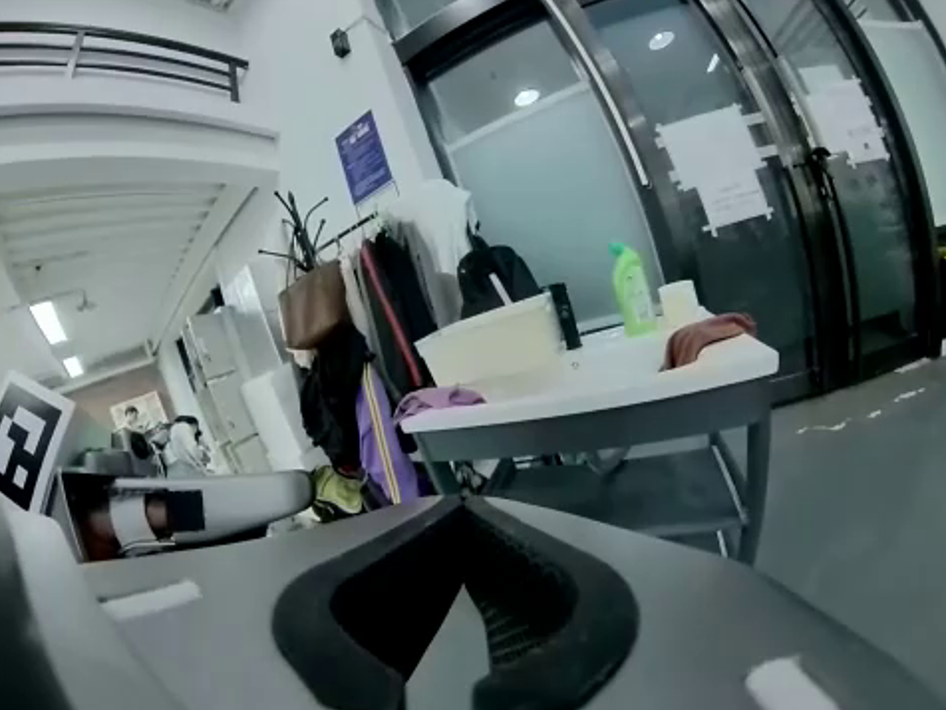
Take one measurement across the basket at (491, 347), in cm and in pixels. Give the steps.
Physical span ≈ 16.7 cm
Edges: (482, 314), (500, 379)
Apparent span = √((500 − 482)² + (379 − 314)²) = 67 px
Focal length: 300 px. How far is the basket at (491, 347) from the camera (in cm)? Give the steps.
Distance from the camera = focal length × physical span / apparent span = 300 × 16.7 / 67 = 74.8 cm
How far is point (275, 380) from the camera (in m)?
1.537
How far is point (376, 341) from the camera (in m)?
1.210
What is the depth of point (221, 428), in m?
1.649
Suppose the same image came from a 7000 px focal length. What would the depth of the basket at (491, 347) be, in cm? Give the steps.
Distance from the camera = focal length × physical span / apparent span = 7000 × 16.7 / 67 = 1744.8 cm
